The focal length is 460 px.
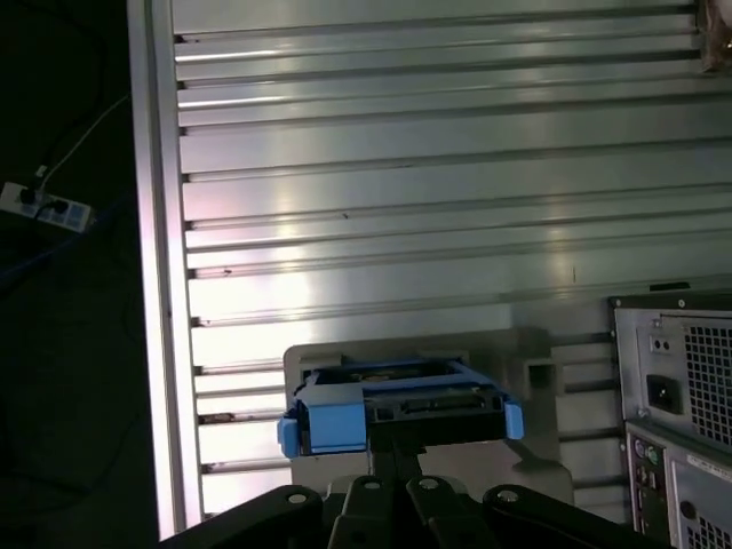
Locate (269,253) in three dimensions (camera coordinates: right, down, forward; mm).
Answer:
(-78, -23, 375)

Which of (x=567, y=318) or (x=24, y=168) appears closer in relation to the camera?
(x=567, y=318)

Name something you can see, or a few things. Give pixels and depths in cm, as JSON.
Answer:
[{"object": "disk", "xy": [412, 400], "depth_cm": 22.1}, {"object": "power strip", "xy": [46, 206], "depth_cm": 116.4}]

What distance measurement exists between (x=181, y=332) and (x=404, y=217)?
205 mm

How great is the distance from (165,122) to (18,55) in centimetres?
122.6

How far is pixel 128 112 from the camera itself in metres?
1.203

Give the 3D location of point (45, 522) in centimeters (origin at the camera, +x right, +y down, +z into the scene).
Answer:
(-82.4, 62.3, 115.9)

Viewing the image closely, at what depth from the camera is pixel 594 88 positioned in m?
0.384

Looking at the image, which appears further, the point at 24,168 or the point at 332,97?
the point at 24,168

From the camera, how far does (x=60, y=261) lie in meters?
1.173

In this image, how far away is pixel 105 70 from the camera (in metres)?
1.209

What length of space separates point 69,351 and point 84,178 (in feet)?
1.494

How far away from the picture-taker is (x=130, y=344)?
3.852ft

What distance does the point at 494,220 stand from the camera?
37.9 centimetres

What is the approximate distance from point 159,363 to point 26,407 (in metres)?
1.096

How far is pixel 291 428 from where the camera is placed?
206mm

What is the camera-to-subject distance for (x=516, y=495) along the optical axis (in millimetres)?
108

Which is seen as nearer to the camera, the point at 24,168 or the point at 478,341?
the point at 478,341
